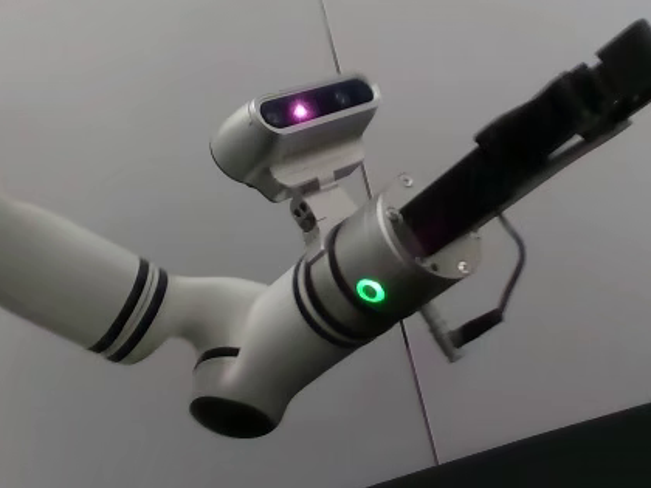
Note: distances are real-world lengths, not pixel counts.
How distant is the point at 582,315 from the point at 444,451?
0.531 feet

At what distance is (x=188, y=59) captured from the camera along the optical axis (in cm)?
73.7

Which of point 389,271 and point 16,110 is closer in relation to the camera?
point 389,271

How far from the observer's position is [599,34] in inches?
31.43

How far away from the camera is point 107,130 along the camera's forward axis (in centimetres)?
72.7

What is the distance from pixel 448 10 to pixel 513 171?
16.88 inches

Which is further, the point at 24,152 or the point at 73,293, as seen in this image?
the point at 24,152

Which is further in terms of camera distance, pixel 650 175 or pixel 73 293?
pixel 650 175

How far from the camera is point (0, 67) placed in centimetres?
71.6

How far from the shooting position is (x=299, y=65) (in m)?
0.75

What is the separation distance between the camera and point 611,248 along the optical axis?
0.78 m

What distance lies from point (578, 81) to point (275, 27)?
42.3 centimetres

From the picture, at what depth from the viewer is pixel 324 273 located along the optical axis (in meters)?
0.42

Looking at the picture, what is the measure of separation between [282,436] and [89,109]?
29.1cm

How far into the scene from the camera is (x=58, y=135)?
722 millimetres

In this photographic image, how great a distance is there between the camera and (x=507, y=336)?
765 mm

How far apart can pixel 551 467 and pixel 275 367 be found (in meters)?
0.32

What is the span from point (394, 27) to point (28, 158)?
303 mm

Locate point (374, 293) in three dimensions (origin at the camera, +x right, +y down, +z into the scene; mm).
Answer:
(21, 22, 410)

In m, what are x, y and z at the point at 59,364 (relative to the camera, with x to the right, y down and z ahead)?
(-0.195, 0.089, 0.713)

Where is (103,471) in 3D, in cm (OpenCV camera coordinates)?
(-16.3, 16.8, 71.6)
